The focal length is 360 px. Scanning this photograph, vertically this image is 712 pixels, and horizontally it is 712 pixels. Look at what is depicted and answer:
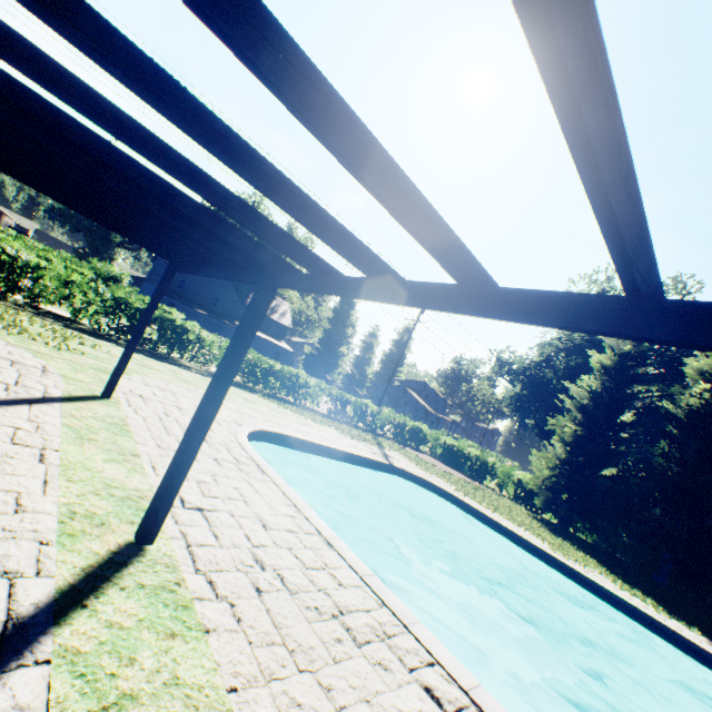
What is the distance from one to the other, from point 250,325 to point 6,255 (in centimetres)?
1392

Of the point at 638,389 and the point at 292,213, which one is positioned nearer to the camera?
the point at 292,213

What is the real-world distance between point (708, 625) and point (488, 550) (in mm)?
6999

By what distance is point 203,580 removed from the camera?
3.40 m

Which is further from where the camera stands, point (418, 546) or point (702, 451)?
point (702, 451)

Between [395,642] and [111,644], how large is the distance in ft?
8.87

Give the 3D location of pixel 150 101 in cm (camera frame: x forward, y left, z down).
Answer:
(159, 92, -114)

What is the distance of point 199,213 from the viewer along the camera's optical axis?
10.6ft

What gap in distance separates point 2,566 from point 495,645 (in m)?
12.0

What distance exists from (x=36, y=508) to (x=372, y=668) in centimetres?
345

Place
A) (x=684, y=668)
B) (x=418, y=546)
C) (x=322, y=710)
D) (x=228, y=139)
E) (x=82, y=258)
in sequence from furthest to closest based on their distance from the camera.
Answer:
(x=82, y=258), (x=418, y=546), (x=684, y=668), (x=322, y=710), (x=228, y=139)

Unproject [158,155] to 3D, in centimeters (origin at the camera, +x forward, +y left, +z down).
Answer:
(230, 128, -130)

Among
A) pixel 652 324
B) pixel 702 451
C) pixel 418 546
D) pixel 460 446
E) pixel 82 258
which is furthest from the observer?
pixel 82 258

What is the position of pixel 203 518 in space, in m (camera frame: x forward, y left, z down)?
(4.43, 1.91, 2.03)

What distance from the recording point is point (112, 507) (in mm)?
3861

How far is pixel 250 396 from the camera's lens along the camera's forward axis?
15922mm

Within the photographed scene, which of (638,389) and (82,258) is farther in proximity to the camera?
(82,258)

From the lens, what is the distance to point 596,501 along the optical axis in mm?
17859

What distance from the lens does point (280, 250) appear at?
295 cm

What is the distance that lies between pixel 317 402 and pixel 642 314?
68.4ft

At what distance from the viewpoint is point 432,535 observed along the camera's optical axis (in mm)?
14578

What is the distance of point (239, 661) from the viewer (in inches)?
107

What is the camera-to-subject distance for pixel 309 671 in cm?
293
